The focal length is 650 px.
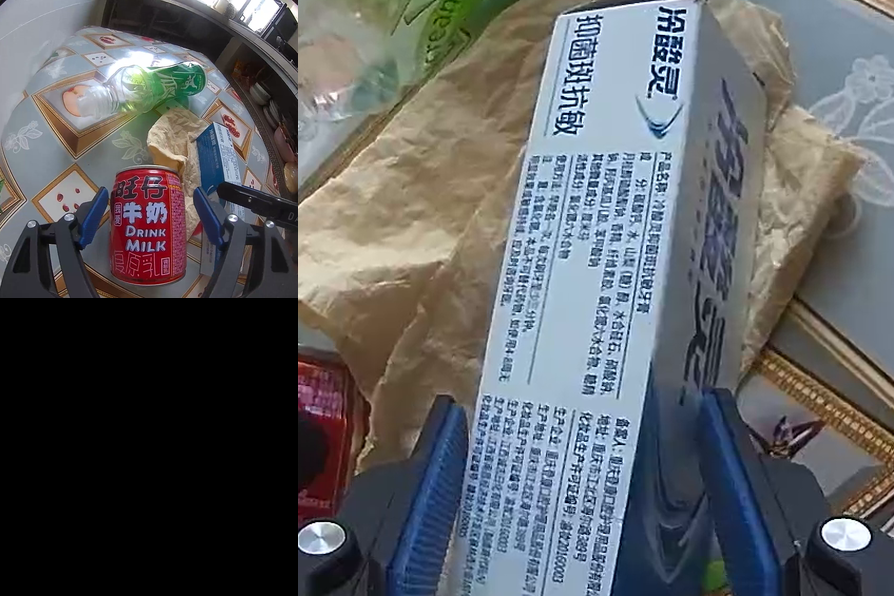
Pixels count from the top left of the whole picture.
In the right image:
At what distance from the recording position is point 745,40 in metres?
0.146

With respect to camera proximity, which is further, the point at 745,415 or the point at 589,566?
the point at 745,415

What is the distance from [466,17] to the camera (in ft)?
0.647

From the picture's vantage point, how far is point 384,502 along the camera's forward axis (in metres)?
0.089

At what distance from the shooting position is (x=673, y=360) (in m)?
0.106

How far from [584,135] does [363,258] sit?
2.95 inches

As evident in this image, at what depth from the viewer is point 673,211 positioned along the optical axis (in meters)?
0.104

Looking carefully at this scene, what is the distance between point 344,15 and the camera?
0.175 metres

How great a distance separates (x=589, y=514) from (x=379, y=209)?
4.17 inches

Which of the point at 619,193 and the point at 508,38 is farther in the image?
the point at 508,38

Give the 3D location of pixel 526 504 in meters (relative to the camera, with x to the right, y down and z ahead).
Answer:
(-0.011, 0.033, 0.101)

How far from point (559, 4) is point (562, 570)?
0.517 feet

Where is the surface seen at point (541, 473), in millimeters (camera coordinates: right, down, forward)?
(-9, 28, 101)

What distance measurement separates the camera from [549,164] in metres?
0.112

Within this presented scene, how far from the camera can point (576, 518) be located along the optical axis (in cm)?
9.8

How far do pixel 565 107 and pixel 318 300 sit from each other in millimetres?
78

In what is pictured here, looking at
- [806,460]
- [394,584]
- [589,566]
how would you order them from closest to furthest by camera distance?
[394,584] → [589,566] → [806,460]
